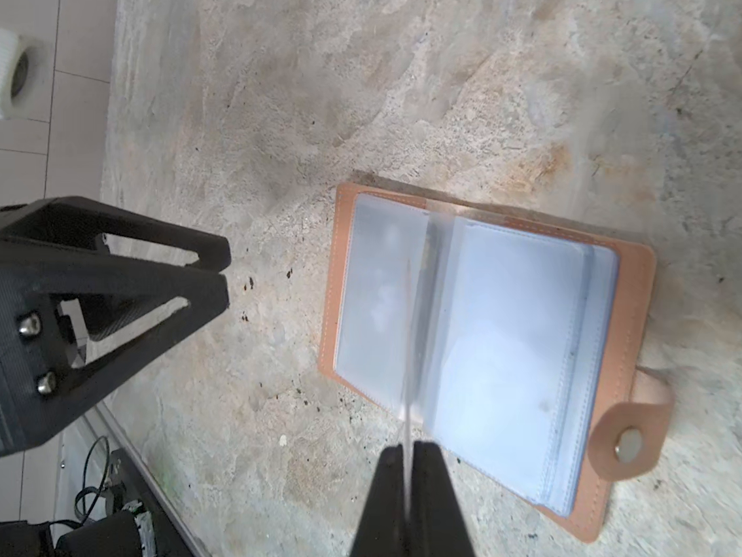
**Sanity check: how long is the card holder seen at <487, 313> really in inches?**
Approximately 6.8 in

**Looking at the card holder seen at <487, 313>, how wide is it in inches?**
Approximately 4.0 in

**The card holder seen at <487, 313> — depth in inches?**
Approximately 7.5 in

